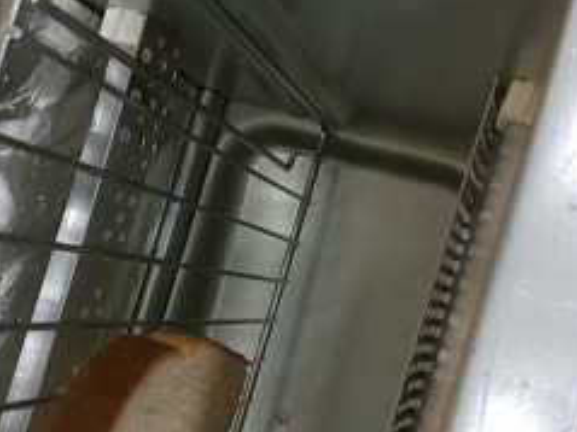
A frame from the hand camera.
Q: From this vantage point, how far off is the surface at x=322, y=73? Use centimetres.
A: Close to 25.2 centimetres.
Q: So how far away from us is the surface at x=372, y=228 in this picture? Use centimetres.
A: 34.1 centimetres or so.
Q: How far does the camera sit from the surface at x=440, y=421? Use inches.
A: I'd estimate 7.5 inches.
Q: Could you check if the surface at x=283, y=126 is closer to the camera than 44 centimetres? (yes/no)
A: yes
